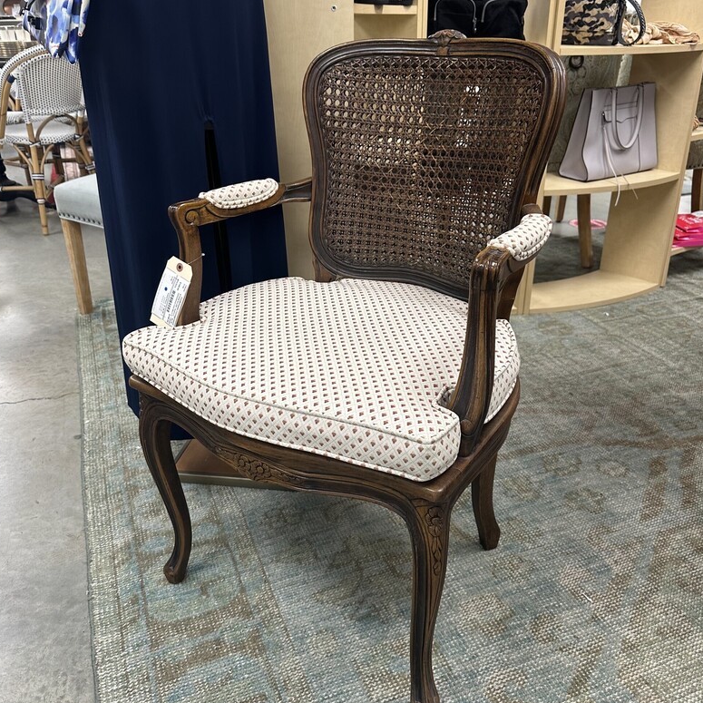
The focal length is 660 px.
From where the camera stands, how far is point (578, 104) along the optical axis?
2.63 meters

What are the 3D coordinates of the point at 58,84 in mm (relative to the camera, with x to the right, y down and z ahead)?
(-1493, -1359, 3365)

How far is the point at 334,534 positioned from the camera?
55.6 inches

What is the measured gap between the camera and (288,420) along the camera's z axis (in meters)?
0.94

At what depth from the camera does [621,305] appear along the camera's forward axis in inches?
101

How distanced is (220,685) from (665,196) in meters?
2.35

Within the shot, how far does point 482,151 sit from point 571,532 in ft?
2.65

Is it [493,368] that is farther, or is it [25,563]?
[25,563]

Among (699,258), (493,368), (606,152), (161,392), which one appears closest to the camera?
(493,368)

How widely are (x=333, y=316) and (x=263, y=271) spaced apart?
0.49 metres

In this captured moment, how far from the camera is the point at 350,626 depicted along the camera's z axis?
3.92ft

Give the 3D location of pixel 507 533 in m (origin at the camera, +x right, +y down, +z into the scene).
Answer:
(0.33, 0.39, 1.41)

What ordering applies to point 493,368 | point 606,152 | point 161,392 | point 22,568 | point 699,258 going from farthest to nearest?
point 699,258
point 606,152
point 22,568
point 161,392
point 493,368

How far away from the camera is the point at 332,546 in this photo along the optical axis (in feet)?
4.53

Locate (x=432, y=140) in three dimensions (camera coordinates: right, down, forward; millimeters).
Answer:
(157, -412, 1290)

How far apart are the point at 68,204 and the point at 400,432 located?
187cm

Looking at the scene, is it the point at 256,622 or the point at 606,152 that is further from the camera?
the point at 606,152

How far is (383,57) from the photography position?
1300 millimetres

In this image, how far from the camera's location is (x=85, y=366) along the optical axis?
7.09ft

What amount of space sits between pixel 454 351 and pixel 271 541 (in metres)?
0.62

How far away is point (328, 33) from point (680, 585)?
140cm

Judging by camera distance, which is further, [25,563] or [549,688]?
[25,563]

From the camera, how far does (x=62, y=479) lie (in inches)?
64.2
